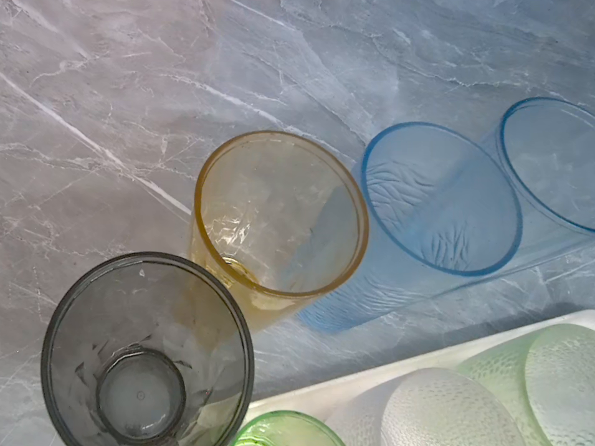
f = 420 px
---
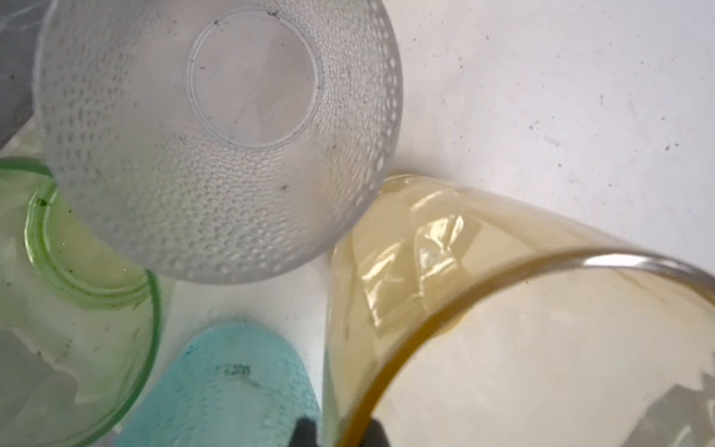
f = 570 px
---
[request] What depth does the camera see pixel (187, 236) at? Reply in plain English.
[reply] Close to 12 cm.
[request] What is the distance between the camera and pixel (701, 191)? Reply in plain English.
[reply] It's about 24 cm away.
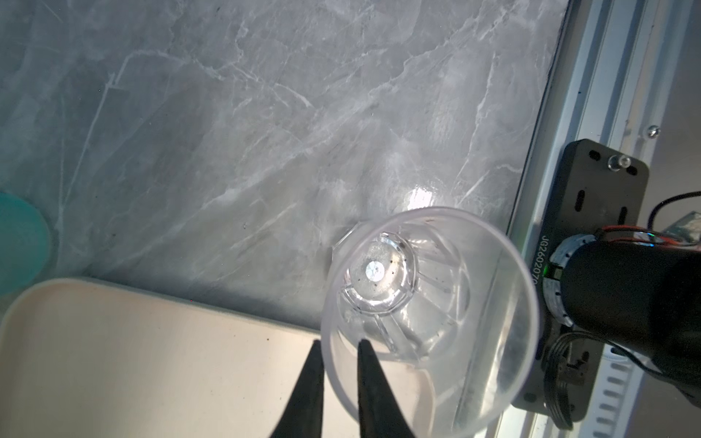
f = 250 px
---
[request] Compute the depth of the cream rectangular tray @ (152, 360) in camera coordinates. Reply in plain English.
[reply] The depth is 16 cm.
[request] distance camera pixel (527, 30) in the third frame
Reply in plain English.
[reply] About 19 cm.
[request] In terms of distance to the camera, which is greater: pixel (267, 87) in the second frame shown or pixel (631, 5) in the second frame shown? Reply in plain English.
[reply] I'd go with pixel (631, 5) in the second frame shown.
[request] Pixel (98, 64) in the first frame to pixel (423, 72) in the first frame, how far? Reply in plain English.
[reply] ~34 cm
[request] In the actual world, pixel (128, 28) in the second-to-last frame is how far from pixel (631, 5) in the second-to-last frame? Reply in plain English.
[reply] About 19 cm apart.
